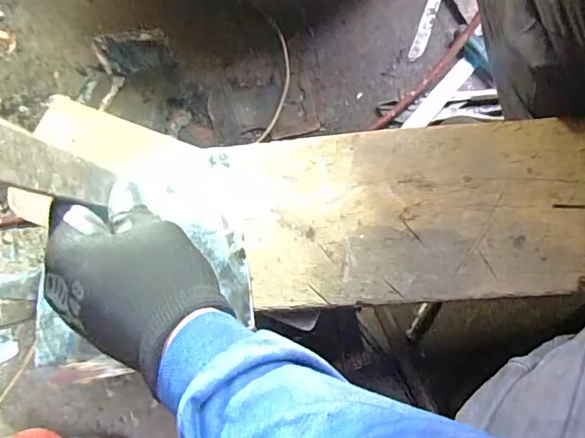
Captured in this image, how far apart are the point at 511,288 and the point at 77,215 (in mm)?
330

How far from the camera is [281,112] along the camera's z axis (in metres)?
0.747

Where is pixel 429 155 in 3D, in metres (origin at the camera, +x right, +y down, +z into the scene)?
(0.124, -0.057, 0.420)

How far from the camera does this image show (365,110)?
0.748 metres

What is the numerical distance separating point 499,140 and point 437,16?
45.2cm

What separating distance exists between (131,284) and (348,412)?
0.486ft

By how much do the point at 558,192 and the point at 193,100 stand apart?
55.3cm

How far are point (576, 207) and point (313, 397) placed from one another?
0.302m

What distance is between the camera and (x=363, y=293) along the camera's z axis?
1.296 ft

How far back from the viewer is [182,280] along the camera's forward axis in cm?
30.5

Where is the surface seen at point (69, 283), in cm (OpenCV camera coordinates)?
(-12.9, 3.8, 30.0)

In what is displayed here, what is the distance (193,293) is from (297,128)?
485 mm

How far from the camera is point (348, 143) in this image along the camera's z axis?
428 mm

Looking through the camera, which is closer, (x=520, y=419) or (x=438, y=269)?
(x=520, y=419)

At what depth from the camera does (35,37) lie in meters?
0.845

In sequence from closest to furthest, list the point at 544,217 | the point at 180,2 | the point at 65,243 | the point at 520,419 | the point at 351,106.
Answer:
the point at 520,419, the point at 65,243, the point at 544,217, the point at 351,106, the point at 180,2

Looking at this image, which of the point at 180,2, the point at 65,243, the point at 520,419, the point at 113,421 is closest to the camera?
the point at 520,419

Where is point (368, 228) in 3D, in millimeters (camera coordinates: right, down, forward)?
(67, 8, 408)

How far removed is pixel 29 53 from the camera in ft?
2.710

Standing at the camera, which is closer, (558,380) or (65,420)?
(558,380)

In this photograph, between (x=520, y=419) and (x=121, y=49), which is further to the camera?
(x=121, y=49)

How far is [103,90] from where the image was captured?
0.794 meters

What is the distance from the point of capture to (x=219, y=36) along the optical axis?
82.3 centimetres
